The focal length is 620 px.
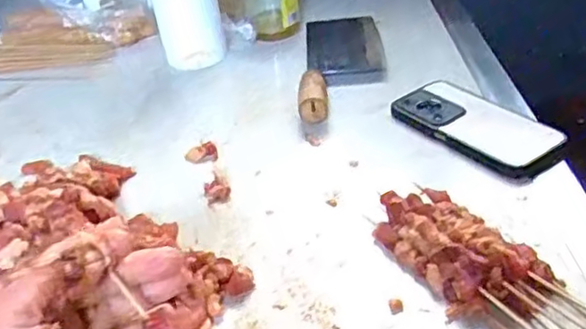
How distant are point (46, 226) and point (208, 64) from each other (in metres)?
0.393

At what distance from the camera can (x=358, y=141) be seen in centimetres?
63.1

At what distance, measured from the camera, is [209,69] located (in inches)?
32.83

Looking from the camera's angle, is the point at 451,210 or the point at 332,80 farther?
the point at 332,80

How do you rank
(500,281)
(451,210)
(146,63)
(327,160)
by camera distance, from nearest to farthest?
(500,281)
(451,210)
(327,160)
(146,63)

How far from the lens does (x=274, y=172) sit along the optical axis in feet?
1.988

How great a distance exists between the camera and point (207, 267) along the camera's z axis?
48.5 cm

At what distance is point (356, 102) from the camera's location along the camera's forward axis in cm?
68.7

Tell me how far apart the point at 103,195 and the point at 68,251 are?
10.58 inches

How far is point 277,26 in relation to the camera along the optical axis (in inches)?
33.30

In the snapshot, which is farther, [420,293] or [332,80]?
[332,80]

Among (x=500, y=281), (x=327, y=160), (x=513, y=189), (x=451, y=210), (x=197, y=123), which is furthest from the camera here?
(x=197, y=123)

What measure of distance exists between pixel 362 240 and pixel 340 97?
23.3 cm

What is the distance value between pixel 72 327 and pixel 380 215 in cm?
28.1

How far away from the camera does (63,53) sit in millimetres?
870

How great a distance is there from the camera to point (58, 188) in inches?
21.29

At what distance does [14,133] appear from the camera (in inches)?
28.09

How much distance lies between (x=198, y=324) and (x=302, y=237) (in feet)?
0.401

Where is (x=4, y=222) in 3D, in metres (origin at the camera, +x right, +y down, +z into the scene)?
(-0.236, 0.047, 0.508)

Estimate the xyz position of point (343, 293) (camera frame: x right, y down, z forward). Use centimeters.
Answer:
(3.8, 9.7, 46.7)

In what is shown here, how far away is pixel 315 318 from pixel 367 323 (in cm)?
3.8

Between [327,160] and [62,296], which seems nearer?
[62,296]

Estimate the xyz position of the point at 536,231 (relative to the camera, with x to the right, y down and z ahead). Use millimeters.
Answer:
(196, 54, 500)
